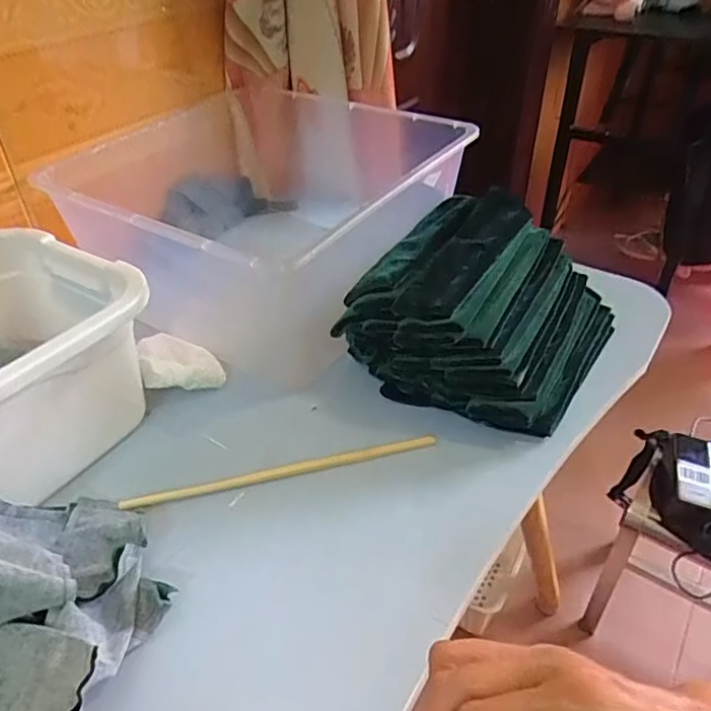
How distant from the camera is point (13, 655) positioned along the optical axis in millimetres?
310

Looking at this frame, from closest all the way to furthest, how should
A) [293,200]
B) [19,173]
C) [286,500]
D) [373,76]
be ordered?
[286,500] → [19,173] → [373,76] → [293,200]

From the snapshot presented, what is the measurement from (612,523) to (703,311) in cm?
77.6

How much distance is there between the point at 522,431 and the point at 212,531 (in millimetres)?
237

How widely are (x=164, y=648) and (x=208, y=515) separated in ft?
0.286

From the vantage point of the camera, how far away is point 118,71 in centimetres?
55.9

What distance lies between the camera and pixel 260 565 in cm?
39.4

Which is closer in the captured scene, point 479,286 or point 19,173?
point 479,286

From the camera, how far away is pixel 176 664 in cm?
34.0

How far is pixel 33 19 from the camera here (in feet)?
1.554

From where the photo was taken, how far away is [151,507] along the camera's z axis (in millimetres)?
408

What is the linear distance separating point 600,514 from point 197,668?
93.6 cm

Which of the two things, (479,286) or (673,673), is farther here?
(673,673)

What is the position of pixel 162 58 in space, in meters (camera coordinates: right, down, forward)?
(-0.193, -0.298, 0.588)

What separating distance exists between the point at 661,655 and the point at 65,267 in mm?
1057

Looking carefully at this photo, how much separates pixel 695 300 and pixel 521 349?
134.8 centimetres

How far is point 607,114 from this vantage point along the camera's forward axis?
4.711 feet

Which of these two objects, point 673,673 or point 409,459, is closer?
point 409,459

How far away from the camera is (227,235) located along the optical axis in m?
0.703

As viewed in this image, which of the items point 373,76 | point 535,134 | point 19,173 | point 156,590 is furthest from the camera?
point 535,134

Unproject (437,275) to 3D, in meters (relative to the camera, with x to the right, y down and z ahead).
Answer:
(0.062, -0.061, 0.450)

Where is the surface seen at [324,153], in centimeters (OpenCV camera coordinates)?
(-3.7, -23.8, 69.9)

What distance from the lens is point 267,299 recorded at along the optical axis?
50.4cm
